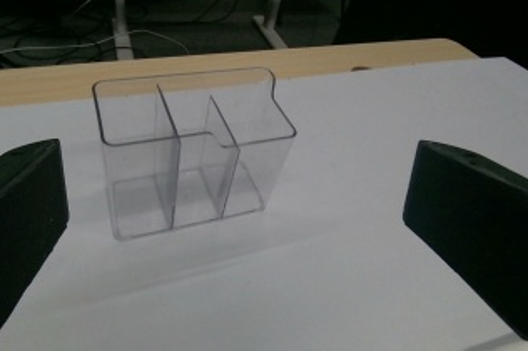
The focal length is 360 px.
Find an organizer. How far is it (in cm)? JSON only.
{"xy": [206, 142], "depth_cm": 21.9}
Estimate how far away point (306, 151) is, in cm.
36.0
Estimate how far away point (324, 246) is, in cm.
28.7
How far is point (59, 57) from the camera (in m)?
1.457
